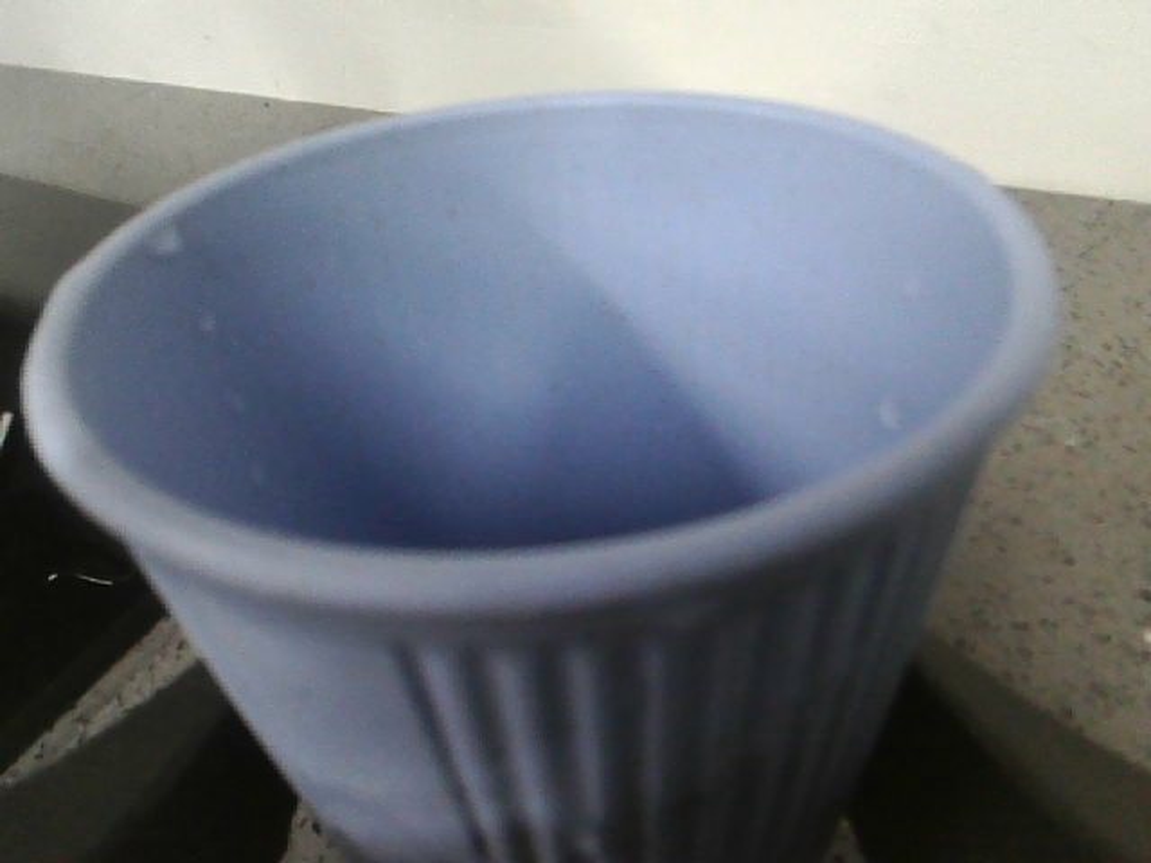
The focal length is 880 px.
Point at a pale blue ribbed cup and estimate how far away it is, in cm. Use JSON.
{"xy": [533, 439], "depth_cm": 12.3}
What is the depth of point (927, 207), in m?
0.082
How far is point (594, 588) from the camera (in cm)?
4.9
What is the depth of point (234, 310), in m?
0.094
